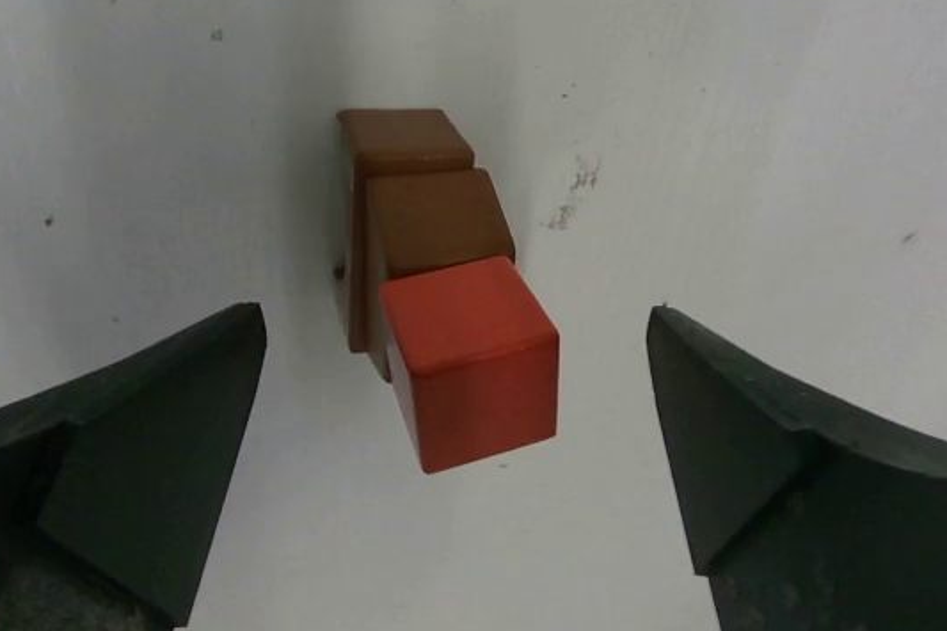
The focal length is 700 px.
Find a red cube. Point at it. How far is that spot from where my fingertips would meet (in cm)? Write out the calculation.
Where the fingertips would meet: at (451, 321), depth ≈ 14.9 cm
Red cube: at (473, 342), depth ≈ 13.3 cm
Forward = object depth − fingertip depth = 13.3 − 14.9 = -1.6 cm
Right of the fingertips ≈ 0.5 cm
Down from the fingertips ≈ 0.2 cm
Distance = √(forward² + right² + down²) = √((-1.6)² + 0.5² + 0.2²) = 1.7 cm
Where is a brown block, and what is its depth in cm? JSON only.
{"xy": [382, 139], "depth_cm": 17.0}
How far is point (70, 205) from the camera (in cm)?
17.3
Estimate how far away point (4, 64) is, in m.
0.15
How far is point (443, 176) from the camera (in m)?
0.17
